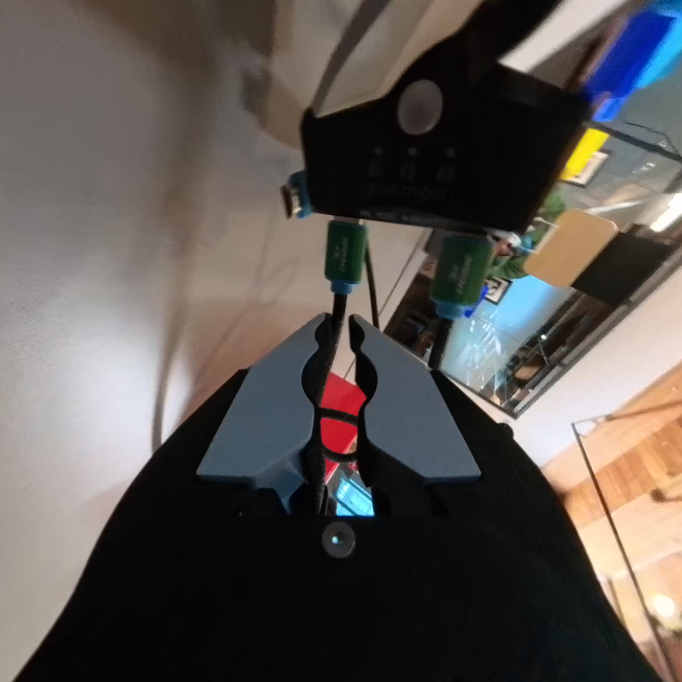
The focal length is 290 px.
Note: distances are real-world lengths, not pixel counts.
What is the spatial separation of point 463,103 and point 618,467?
188.00 inches

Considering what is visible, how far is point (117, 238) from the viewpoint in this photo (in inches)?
4.02

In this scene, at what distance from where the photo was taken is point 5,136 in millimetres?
69

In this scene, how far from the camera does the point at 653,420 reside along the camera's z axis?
10.320 feet

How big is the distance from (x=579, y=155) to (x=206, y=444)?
216.0cm

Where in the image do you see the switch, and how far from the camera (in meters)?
(442, 166), 0.100 meters

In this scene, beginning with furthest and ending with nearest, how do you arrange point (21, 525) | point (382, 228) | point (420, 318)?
point (420, 318) → point (382, 228) → point (21, 525)

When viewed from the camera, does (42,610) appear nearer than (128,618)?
No

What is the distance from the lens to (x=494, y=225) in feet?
0.335

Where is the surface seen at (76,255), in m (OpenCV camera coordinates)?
(-0.087, -0.028, 0.095)

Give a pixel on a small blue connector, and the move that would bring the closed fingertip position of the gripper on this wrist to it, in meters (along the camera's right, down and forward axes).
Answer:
(295,199), offset (-0.020, -0.051, -0.022)

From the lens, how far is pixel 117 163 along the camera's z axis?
9.0cm

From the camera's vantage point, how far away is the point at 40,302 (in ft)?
0.308

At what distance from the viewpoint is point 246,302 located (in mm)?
189

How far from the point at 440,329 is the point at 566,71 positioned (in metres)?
0.659

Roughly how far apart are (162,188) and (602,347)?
435.7cm

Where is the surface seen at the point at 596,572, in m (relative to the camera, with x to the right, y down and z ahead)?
(2.459, 2.226, 2.756)

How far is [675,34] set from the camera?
1.255m

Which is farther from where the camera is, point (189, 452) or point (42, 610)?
point (42, 610)
